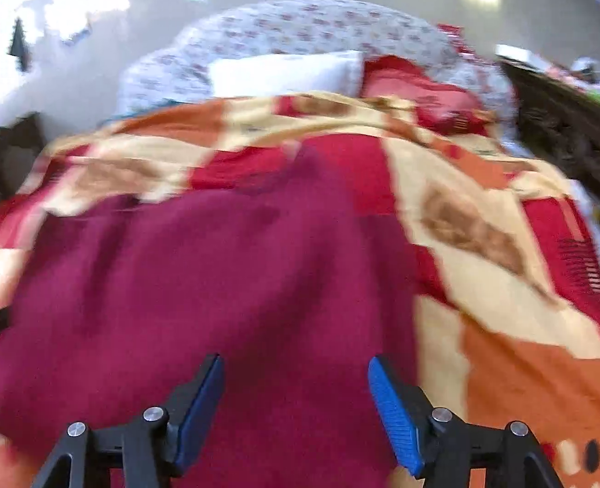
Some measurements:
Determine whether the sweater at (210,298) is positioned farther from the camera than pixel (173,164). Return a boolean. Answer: false
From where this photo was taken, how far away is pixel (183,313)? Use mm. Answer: 161
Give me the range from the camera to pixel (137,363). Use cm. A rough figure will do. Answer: 14
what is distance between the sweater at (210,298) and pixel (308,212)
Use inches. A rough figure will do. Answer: 3
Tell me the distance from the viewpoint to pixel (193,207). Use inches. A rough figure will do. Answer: 8
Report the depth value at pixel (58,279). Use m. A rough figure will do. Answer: 0.20
